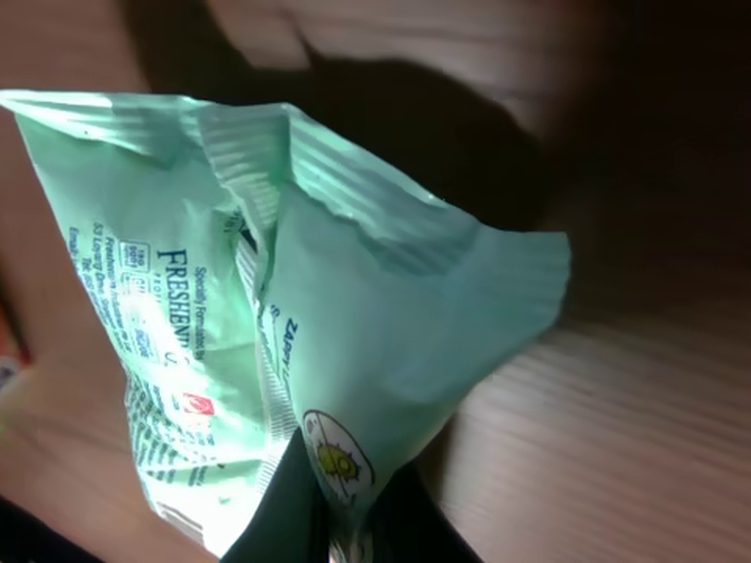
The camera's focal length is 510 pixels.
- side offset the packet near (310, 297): 0.3 cm to the left
